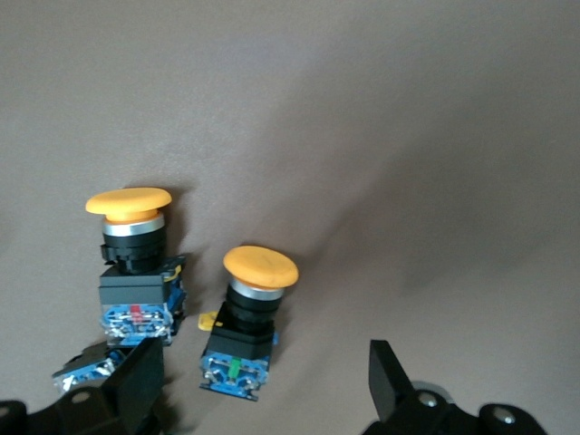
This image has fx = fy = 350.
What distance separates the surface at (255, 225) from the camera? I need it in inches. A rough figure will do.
Approx. 8 in.
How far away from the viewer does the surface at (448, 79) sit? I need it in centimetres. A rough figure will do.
Approx. 18 cm.
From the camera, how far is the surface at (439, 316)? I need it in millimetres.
Approx. 208 mm.
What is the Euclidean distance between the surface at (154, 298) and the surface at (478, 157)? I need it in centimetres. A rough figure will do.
Approx. 19 cm.
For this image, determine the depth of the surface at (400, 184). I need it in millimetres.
Approx. 194 mm.
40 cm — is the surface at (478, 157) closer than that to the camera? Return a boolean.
True
